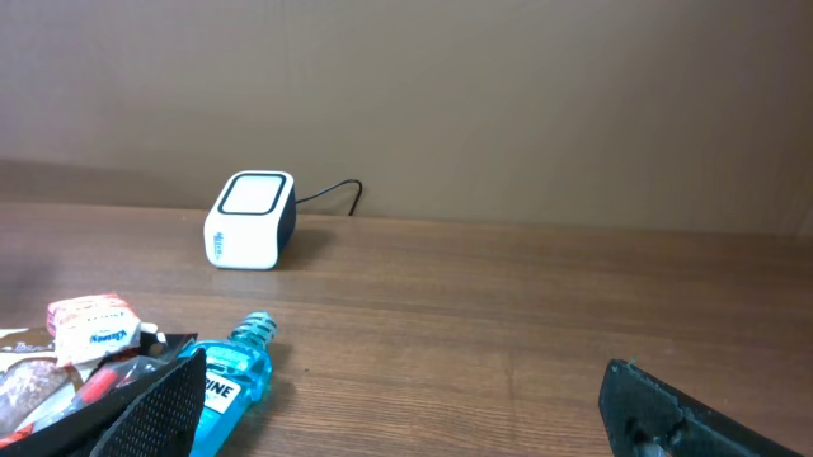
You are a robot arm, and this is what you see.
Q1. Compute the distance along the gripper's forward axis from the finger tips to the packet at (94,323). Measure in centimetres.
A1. The packet at (94,323) is 18.8 centimetres ahead.

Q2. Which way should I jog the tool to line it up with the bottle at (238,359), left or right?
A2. For the bottle at (238,359), it's left.

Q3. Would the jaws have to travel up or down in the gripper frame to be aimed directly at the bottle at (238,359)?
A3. It's down.

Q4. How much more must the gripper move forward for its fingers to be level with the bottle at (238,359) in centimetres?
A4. That'd be 16.3 centimetres.

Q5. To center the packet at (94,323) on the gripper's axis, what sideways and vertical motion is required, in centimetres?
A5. Move the gripper 24.5 centimetres left and 13.2 centimetres down.

